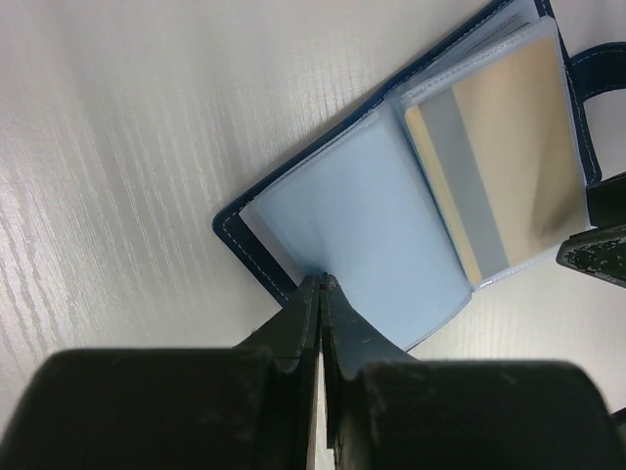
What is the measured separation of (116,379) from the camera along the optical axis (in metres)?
0.033

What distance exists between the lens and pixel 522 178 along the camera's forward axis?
0.156 meters

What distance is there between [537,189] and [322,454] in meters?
0.157

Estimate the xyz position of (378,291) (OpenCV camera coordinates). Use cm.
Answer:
(2.5, 2.3, 15.9)

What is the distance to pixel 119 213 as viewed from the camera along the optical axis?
124 mm

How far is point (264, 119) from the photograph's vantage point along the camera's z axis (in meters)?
0.130

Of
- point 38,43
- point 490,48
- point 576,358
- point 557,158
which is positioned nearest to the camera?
point 38,43

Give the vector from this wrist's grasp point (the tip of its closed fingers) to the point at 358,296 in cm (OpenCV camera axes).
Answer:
(1.6, 0.6, 0.8)

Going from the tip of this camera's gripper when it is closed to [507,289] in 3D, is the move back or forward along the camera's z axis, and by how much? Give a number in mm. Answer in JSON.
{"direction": "forward", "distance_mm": 44}

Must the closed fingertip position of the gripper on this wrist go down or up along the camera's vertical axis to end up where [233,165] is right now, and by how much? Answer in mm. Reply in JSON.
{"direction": "up", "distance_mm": 43}

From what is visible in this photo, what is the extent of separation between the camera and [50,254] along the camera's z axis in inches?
4.75

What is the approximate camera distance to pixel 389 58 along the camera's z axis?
13.8cm

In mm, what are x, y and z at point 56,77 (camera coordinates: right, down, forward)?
(-75, -45, 108)

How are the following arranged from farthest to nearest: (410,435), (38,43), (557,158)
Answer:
(557,158) > (38,43) > (410,435)

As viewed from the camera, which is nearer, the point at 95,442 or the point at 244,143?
the point at 95,442

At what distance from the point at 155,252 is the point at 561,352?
231mm

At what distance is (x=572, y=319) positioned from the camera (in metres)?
0.219

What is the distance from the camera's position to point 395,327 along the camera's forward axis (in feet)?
0.556

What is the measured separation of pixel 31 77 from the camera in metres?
0.106

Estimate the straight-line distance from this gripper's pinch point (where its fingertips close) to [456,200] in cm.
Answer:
6.4

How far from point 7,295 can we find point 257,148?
0.093 m

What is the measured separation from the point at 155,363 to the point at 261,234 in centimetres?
10.9

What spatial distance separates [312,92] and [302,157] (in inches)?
0.88

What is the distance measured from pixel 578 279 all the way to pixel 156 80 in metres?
0.227

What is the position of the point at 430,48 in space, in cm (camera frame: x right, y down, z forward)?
(4.2, -7.0, 14.2)

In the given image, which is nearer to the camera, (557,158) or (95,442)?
(95,442)
